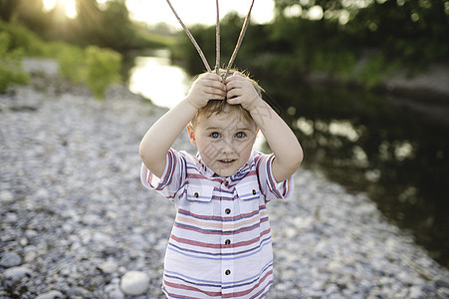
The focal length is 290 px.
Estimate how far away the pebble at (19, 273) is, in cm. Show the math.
Endpoints: (4, 277), (29, 268)
True size: about 24.0 cm
Size in the image = sqrt((29 - 4)^2 + (277 - 268)^2) = 27 px
Distance from the camera = focal length * true size / size in the image = 290 * 24.0 / 27 = 257.8 cm
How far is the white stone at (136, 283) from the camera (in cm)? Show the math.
Endpoints: (120, 283), (149, 283)
True size: about 28.0 cm
Size in the image = 149 - 120 = 29 px
Distance from the camera = focal length * true size / size in the image = 290 * 28.0 / 29 = 280.0 cm
